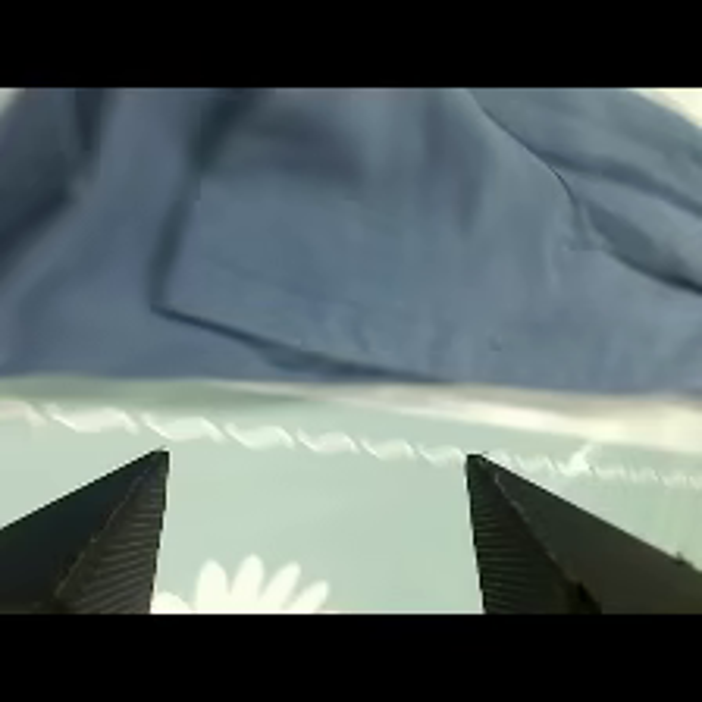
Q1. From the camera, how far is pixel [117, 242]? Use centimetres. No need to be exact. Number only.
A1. 26

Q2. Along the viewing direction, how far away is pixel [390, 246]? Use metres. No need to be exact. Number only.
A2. 0.32

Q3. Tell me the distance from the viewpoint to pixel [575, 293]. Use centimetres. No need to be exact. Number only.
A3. 39

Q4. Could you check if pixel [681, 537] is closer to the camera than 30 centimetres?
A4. no

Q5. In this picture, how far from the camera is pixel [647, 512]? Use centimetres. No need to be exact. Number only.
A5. 48

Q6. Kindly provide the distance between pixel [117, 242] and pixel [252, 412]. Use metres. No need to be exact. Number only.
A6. 0.09

